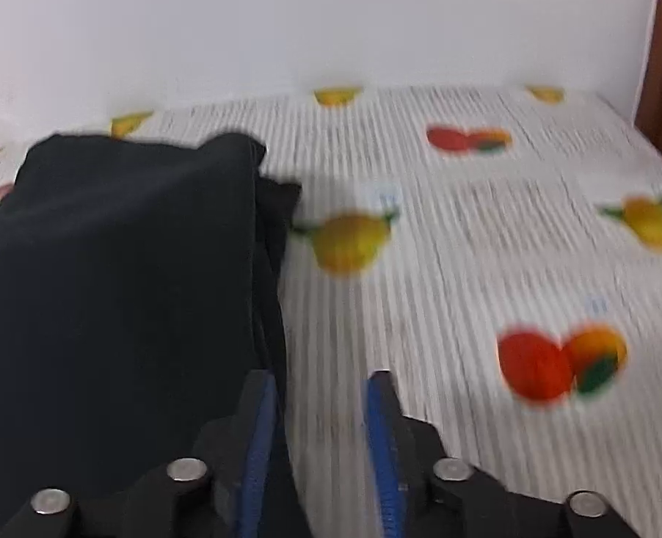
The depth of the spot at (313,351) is 10.2 inches.
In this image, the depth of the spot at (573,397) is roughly 8.7 inches.
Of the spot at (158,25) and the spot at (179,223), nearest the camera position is the spot at (179,223).
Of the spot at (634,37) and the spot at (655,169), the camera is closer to the spot at (655,169).
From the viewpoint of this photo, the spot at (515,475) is 7.7 inches away.
